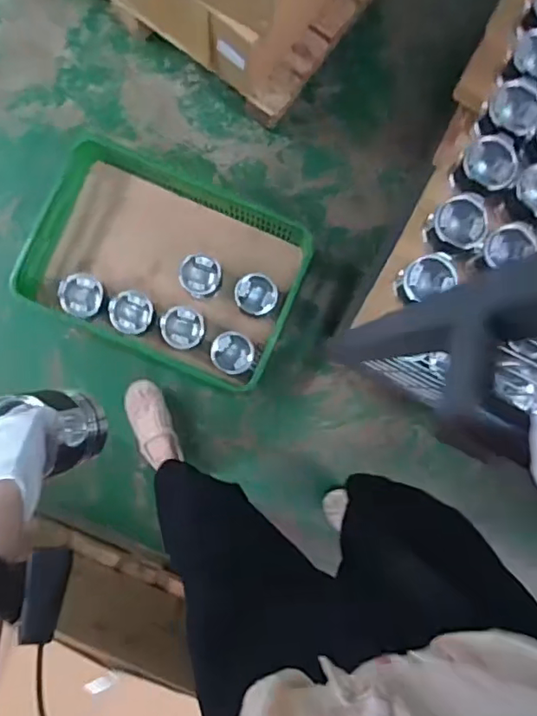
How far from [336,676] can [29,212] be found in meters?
1.363

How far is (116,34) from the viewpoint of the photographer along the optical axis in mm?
1399

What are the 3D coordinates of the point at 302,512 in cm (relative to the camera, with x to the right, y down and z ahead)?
(8.7, 39.2, 137.8)

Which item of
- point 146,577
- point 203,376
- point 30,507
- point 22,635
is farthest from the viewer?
point 203,376

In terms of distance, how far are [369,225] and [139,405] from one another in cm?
74.1

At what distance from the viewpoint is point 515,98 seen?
99.6 centimetres

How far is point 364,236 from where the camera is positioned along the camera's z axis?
4.549ft

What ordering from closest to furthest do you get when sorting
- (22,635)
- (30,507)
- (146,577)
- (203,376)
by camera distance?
(22,635) < (30,507) < (146,577) < (203,376)

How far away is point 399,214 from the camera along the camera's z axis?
1.379 m

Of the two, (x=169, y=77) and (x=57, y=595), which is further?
(x=169, y=77)

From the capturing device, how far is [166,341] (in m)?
1.275

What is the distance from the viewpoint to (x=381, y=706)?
29.0 centimetres

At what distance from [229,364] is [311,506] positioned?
42.7 cm

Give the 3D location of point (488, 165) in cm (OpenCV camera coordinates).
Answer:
(42.8, -37.5, 106.2)

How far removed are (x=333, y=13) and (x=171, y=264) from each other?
72.0 cm

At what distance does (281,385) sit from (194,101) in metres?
0.774

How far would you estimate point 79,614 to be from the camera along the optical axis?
97.0 centimetres

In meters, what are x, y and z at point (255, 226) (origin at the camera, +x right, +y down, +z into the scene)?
(-0.034, -0.334, 1.374)

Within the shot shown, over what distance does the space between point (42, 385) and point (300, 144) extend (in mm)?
916

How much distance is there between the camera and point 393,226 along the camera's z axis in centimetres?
137.7

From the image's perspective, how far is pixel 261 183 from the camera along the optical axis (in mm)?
1394

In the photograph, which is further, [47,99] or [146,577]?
[47,99]

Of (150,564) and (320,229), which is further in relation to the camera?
(320,229)
